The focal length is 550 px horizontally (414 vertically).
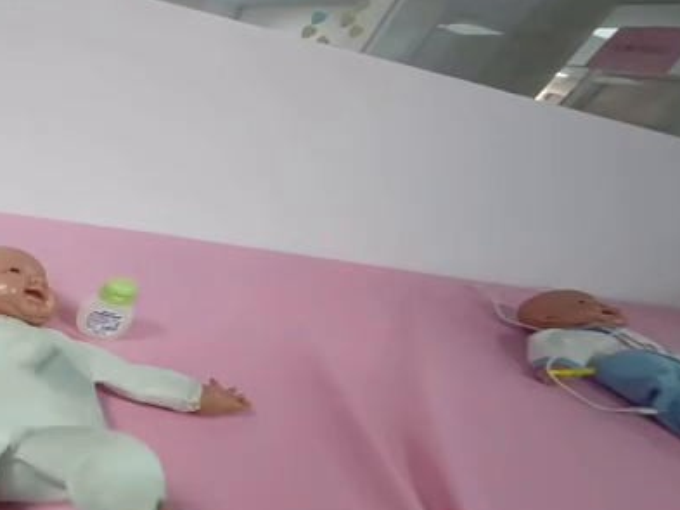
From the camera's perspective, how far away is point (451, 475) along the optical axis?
2.174 feet

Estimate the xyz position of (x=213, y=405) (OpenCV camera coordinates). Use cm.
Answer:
(-10.7, 19.3, 55.6)

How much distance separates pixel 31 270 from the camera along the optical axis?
47.9 cm

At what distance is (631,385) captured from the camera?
3.861 feet

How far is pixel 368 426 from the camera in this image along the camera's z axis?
2.212 feet

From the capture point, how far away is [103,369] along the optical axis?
1.572 ft

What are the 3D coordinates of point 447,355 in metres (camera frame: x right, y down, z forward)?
(0.136, 0.194, 1.008)

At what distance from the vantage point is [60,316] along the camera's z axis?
0.584m

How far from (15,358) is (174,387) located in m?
0.162

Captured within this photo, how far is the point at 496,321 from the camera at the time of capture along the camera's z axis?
1.339 meters

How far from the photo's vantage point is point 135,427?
488 mm

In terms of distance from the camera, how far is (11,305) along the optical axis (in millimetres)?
443

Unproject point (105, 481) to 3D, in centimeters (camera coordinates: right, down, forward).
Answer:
(-11.2, 16.5, 28.7)
